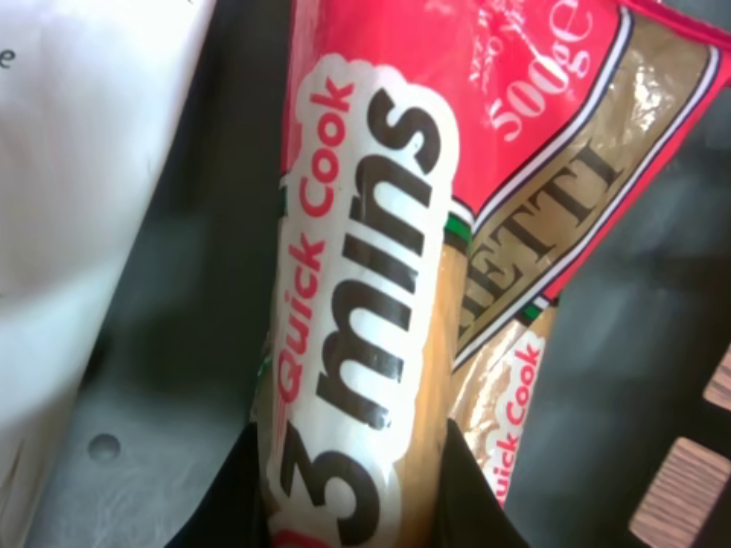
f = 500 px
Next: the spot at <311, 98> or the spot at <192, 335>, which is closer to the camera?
spot at <311, 98>

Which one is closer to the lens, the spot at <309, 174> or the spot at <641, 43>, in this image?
spot at <309, 174>

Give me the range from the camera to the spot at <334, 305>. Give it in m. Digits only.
0.059

